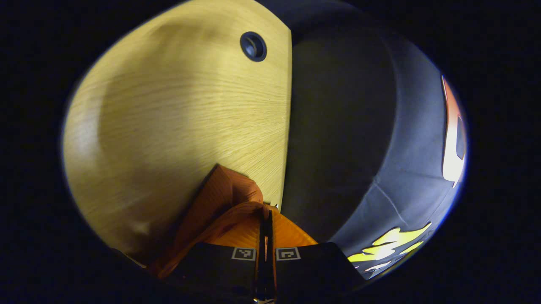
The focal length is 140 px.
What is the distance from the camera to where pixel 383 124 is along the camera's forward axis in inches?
5.41

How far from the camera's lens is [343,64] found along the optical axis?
133 millimetres

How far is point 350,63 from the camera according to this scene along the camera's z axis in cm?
12.7
